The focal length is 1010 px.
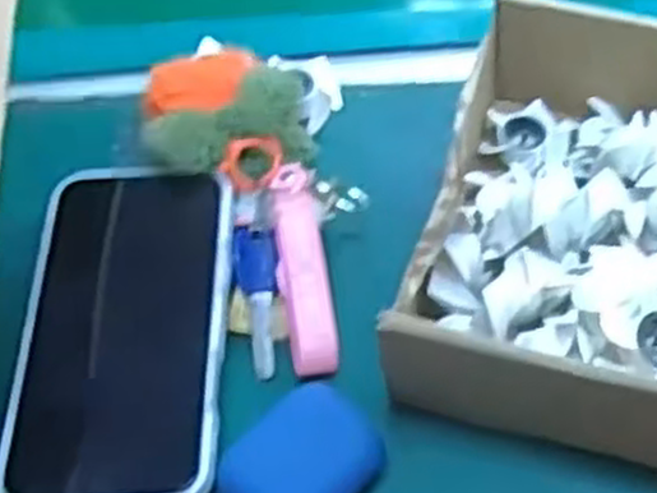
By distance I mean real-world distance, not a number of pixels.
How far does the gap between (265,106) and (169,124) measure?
0.04m

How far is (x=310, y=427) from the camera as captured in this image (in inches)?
16.77

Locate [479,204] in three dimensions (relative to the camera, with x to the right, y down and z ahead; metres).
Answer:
(0.074, -0.020, 0.485)

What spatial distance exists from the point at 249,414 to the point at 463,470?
0.319 feet

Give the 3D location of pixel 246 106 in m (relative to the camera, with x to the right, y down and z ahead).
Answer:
(-0.036, -0.065, 0.486)

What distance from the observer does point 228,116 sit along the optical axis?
0.48 metres

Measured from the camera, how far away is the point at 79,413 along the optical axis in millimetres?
488

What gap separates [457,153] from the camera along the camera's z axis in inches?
17.95

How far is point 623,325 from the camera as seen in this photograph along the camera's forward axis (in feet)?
1.27

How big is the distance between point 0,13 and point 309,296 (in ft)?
0.58

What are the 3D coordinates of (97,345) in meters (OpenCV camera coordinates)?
(-0.108, 0.048, 0.508)

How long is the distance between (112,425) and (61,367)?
0.147 ft

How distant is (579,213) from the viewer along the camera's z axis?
44.5cm

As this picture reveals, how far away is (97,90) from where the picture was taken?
0.59 metres

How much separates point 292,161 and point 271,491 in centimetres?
16.4

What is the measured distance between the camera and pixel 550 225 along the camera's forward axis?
452 mm

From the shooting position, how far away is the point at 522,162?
0.50 meters
